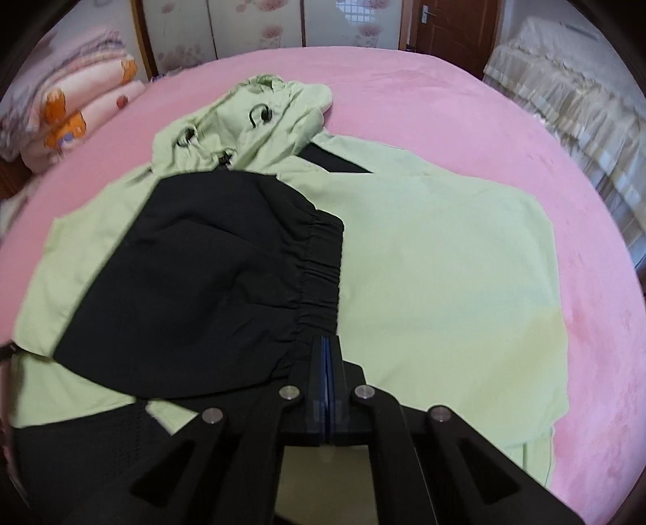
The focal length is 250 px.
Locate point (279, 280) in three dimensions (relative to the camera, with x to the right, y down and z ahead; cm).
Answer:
(-2.6, 0.1, 14.9)

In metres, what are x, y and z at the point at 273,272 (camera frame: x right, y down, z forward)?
(-0.031, -0.004, 0.151)

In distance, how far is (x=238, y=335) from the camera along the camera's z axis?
0.13 metres

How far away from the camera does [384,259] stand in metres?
0.16

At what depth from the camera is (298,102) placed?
0.802 ft

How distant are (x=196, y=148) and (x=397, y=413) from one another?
0.30 m

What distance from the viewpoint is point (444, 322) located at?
132 mm

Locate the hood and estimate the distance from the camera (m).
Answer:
(263, 117), 0.226 m

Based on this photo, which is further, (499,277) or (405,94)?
(405,94)

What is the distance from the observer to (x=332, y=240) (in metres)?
0.16

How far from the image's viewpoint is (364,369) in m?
0.12

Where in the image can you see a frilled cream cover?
(573, 89)

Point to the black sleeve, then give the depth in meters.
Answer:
(201, 291), 0.143 meters

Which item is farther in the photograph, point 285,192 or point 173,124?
point 173,124

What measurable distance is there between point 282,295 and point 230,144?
0.665 ft

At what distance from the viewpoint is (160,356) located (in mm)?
124

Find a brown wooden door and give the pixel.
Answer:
[448,28]

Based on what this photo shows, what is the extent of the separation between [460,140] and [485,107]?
27.8cm

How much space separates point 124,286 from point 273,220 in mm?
128

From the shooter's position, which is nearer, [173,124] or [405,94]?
[173,124]

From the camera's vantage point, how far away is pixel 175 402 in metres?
0.12
